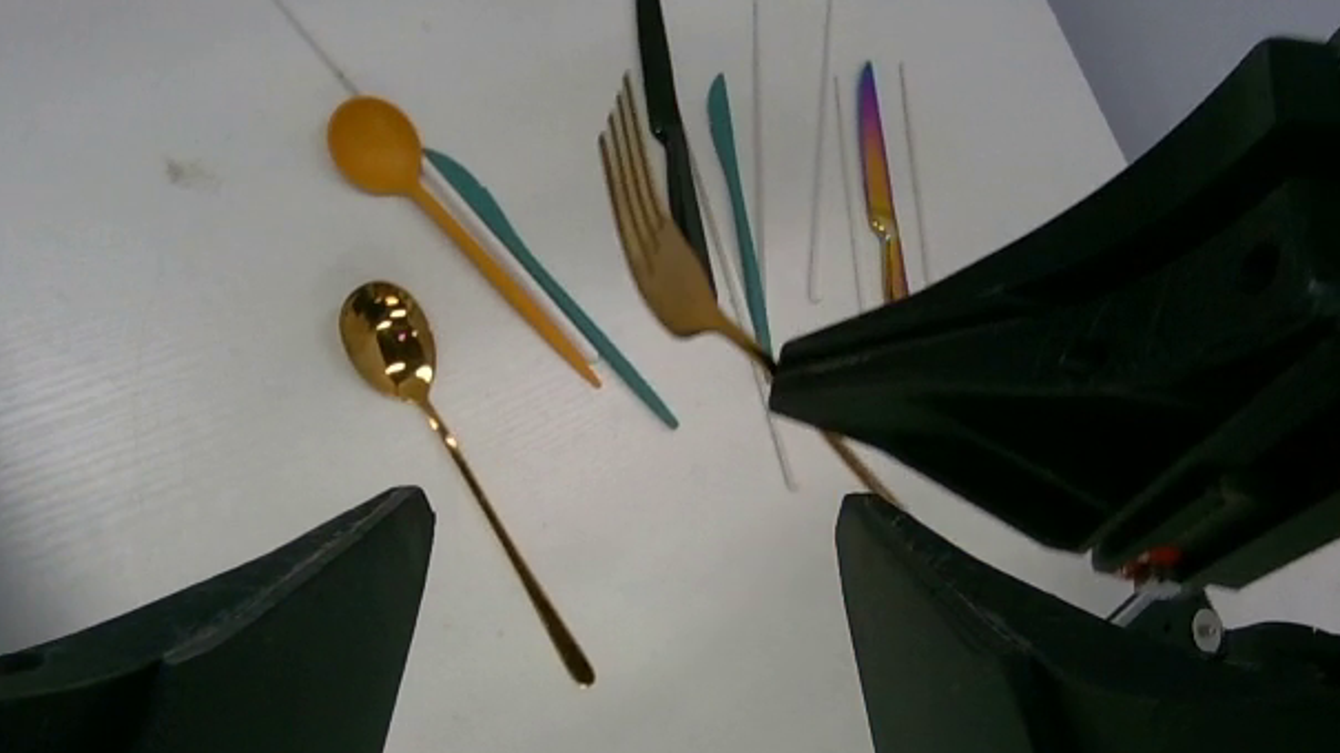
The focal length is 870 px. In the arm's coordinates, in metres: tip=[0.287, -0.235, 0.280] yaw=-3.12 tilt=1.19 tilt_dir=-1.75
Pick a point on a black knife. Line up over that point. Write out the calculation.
Black knife: pixel (663, 109)
Spot straight below the gripper: (387, 587)
Gap right in the picture ≈ 0.123 m
Gap up in the picture ≈ 0.264 m
Picture right, in the arm's axes = (cos(yaw), sin(yaw)) = (cos(-3.12), sin(-3.12)) = (-1.000, -0.022)
Picture up, in the arm's axes = (-sin(yaw), cos(yaw)) = (0.022, -1.000)
Move = gap right × picture right + gap up × picture up = 0.123 × (-1.000, -0.022) + 0.264 × (0.022, -1.000) = (-0.117, -0.267) m
Goal = tip + move = (0.287, -0.235) + (-0.117, -0.267) = (0.170, -0.502) m
Distance to move = √((-0.117)² + (-0.267)²) = 0.292 m
Already lined up (within 0.02 m)? 0.292 ≥ 0.02, so no
